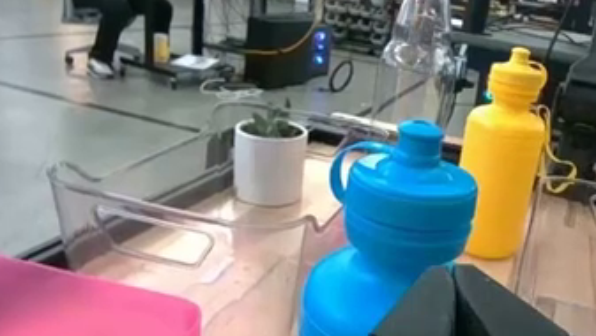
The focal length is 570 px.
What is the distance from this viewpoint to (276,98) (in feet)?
15.05

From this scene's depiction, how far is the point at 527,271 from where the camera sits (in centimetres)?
50.6

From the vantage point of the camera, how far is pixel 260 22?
15.322 feet

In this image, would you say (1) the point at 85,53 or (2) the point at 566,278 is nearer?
(2) the point at 566,278

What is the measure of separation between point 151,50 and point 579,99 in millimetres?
4327

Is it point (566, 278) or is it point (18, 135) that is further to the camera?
point (18, 135)

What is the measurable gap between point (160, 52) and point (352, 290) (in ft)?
15.49

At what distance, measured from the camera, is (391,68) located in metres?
0.60

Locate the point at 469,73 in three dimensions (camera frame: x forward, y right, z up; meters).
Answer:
(1.142, 0.353, 0.195)

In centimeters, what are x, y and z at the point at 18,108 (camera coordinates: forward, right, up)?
(384.2, -166.9, 35.6)

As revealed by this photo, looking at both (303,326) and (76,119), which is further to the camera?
(76,119)

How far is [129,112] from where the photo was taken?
12.999 ft

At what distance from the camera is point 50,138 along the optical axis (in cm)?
344.5

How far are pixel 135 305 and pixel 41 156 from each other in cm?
308.4

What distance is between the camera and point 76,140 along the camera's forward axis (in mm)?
3446

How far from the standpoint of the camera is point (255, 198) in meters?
0.61

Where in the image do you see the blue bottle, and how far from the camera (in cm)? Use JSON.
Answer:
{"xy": [388, 278], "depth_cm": 19.1}

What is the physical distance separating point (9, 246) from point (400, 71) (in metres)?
2.08
